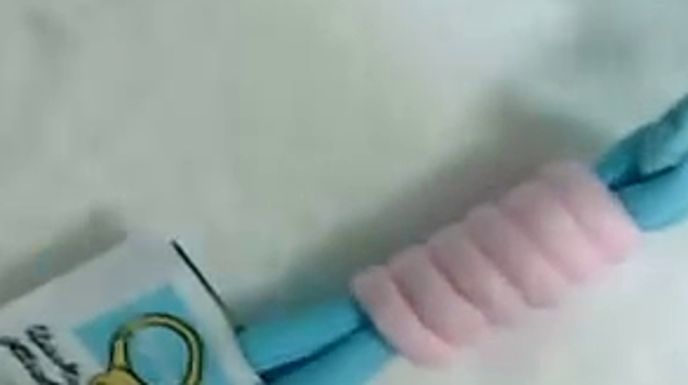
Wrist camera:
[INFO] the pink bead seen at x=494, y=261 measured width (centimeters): 1.6
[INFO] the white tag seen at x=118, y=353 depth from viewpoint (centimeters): 15.4
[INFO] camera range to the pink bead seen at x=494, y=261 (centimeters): 14.1
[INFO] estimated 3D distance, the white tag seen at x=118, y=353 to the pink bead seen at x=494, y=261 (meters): 0.054
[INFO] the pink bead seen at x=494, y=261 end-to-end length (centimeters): 3.4
